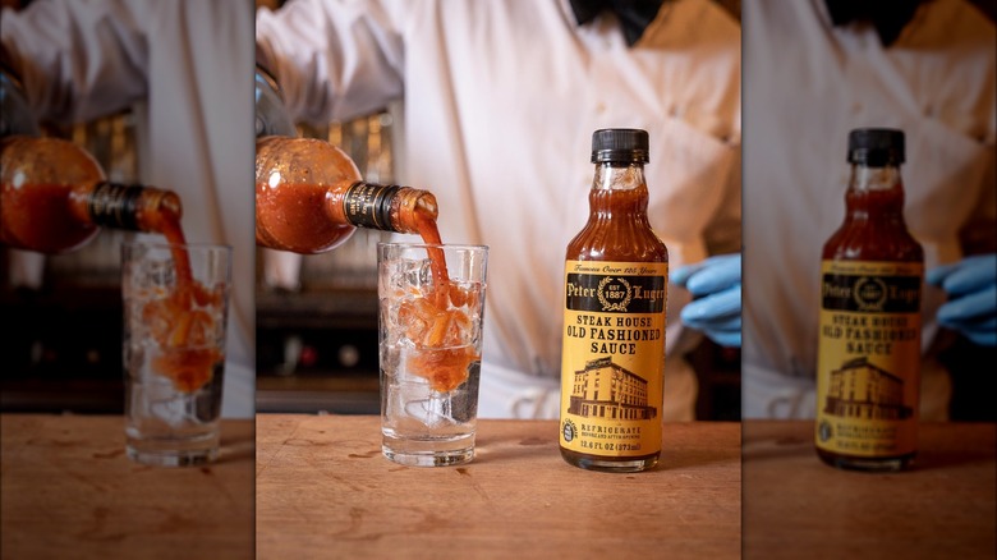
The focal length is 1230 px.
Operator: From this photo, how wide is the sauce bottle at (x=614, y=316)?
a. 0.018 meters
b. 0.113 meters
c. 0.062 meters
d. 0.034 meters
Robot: c
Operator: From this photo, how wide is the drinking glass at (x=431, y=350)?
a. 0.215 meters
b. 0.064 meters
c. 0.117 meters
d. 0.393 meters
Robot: b
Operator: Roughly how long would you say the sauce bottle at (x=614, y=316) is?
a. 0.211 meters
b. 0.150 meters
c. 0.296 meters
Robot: a
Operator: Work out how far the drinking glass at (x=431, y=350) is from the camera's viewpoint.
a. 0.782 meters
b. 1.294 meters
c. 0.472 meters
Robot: a
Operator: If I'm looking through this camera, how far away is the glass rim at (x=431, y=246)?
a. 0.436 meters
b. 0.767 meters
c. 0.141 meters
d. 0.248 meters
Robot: b
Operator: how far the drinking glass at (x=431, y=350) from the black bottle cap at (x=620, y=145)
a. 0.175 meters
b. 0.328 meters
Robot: a
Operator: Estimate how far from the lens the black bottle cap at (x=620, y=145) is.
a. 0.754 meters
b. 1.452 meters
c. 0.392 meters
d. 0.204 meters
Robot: a
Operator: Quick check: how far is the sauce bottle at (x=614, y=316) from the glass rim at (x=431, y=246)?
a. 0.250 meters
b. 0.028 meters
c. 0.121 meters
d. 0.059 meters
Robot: c
